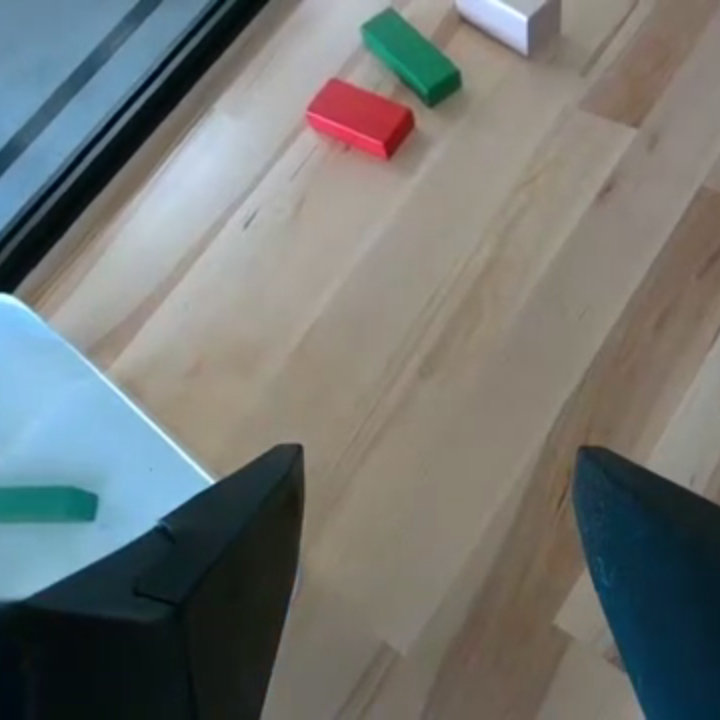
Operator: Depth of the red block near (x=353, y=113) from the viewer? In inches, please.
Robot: 15.2
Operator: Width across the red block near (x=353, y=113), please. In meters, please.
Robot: 0.034
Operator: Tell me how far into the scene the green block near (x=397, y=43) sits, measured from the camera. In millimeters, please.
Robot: 401
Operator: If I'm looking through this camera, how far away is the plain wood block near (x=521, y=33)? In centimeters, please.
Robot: 38.0
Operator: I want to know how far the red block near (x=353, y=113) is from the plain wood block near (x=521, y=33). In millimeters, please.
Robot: 109
